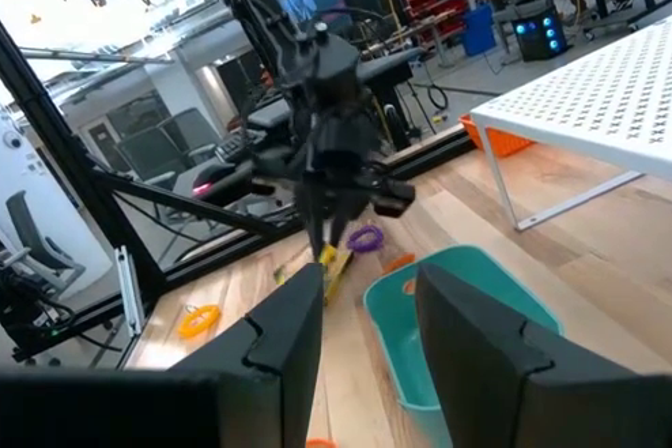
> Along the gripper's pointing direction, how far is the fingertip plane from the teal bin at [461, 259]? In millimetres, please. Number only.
226
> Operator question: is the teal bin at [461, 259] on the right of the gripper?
yes
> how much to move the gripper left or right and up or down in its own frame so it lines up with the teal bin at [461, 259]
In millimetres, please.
right 97; down 111
